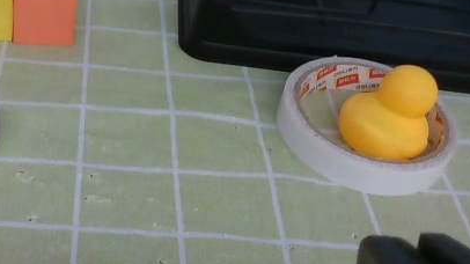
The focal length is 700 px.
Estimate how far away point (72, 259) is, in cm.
30.2
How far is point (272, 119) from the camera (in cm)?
39.1
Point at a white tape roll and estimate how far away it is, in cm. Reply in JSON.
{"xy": [377, 176], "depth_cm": 34.9}
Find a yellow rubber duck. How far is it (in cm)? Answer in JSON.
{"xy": [382, 123], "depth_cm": 36.4}
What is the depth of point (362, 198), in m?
0.351
